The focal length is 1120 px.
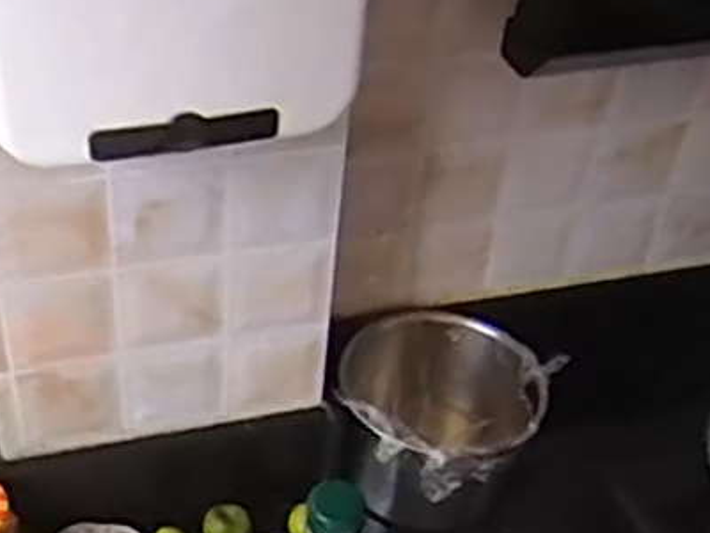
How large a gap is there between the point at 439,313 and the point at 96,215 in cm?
35.6

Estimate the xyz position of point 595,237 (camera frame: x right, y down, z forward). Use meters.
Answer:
(0.202, -0.024, 1.000)

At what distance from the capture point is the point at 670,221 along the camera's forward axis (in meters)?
1.009

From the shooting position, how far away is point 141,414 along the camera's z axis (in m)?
0.803

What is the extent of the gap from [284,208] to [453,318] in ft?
0.853

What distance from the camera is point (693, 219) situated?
1.014 meters

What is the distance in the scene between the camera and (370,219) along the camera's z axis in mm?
908

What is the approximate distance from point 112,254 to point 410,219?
11.54 inches

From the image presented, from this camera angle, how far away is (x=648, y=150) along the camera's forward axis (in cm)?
95.9

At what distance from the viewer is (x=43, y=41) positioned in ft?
1.719

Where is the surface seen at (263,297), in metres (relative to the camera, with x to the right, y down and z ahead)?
(-0.064, 0.022, 0.779)

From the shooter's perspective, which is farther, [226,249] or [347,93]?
[226,249]

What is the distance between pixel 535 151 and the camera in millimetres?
924

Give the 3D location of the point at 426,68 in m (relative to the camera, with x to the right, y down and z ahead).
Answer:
(0.050, -0.143, 0.842)

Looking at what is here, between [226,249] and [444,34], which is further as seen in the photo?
[444,34]

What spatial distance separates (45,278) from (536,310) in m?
0.470

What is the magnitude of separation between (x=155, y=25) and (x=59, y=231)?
0.663 ft

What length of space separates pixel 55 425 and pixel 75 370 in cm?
5.1

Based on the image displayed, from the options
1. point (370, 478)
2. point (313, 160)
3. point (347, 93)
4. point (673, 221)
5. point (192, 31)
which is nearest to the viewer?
point (192, 31)

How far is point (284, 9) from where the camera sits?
55.4 cm

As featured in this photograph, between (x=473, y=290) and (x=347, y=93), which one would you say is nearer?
(x=347, y=93)

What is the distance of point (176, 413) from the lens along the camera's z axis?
0.809 meters

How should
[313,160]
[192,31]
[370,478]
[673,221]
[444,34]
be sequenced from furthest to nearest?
[673,221]
[370,478]
[444,34]
[313,160]
[192,31]
